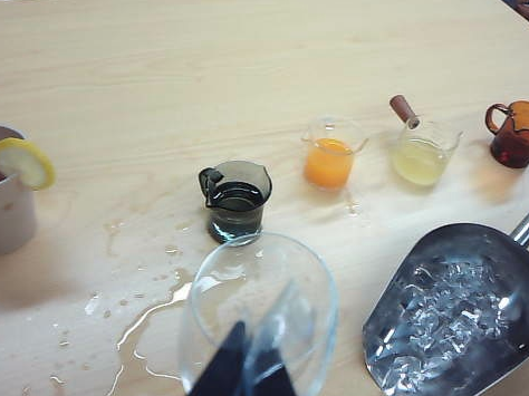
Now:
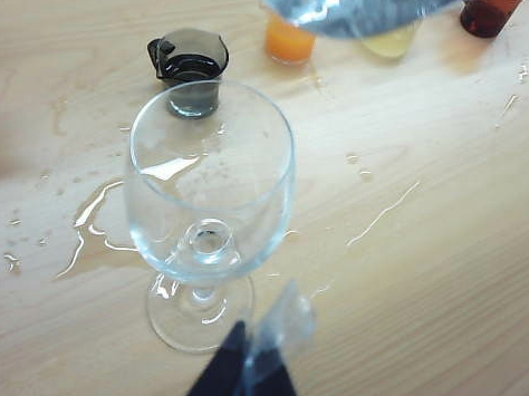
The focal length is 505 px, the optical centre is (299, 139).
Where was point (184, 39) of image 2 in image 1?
[232, 169]
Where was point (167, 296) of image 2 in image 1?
out of view
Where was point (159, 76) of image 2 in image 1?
[207, 205]
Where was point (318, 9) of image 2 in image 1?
moved
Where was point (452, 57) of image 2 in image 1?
[483, 187]
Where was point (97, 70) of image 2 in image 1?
[150, 194]
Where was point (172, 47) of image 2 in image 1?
[221, 176]
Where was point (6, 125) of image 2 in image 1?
[64, 246]
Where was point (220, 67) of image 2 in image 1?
[264, 197]
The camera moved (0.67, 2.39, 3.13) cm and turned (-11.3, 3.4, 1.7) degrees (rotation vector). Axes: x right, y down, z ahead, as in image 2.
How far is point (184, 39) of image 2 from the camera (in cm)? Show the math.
Same point in image 1: (232, 169)
Lens distortion: small
Corrected for the turn = (232, 169) rotated by (11.3, -3.4, -1.7) degrees = (200, 71)
Disparity in y = 71 - 39 = 32 px
Pixels from centre = 71 - 139 = -68 px
Depth = (focal length * move down - pixels from centre * move ahead) / disparity = (505 * 2.39 - (-68) * 3.13) / 32 = (1206.95 - (-212.84)) / 32 = 1419.79 / 32 = 44.4 cm
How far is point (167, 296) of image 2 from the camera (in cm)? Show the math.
Same point in image 1: out of view, so can't triangulate
Depth: about 36.0 cm
